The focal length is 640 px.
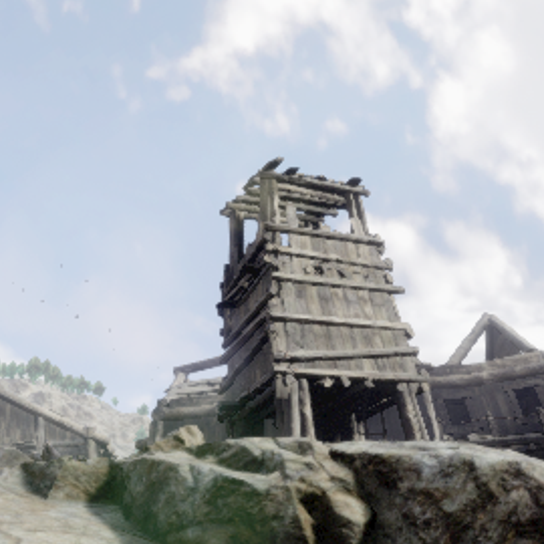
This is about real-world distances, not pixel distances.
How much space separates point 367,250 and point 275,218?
2588 millimetres

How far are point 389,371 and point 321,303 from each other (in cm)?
222

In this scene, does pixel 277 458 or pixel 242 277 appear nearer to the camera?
pixel 277 458

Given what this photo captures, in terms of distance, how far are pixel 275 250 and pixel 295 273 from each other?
2.36ft

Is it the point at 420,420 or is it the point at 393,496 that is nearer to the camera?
the point at 393,496

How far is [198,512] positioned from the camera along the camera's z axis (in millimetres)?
5282

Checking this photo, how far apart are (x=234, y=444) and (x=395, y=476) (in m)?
1.47

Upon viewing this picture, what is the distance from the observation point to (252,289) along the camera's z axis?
16222 millimetres

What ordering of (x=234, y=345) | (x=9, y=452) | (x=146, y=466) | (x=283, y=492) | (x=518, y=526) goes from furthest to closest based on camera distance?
(x=234, y=345) → (x=9, y=452) → (x=146, y=466) → (x=283, y=492) → (x=518, y=526)

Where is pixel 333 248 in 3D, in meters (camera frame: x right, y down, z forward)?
(1.50, -0.52, 16.36)

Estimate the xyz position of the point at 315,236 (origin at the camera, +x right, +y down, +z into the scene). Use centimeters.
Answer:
(104, -82, 1621)

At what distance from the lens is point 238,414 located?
633 inches

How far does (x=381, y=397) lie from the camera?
15520mm

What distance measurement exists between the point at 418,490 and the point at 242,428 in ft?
37.6

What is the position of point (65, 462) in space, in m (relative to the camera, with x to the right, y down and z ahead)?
(-1.99, 1.85, 6.08)

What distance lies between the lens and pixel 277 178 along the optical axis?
55.0 feet

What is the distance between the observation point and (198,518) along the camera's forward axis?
5.27 m

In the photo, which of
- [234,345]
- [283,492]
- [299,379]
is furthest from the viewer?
[234,345]

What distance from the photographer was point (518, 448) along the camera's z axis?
1985cm

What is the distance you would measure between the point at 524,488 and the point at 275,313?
9.96 metres

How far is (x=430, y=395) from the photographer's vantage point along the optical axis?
21234mm

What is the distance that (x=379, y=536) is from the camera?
507 cm

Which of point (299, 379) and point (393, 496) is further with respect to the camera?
point (299, 379)
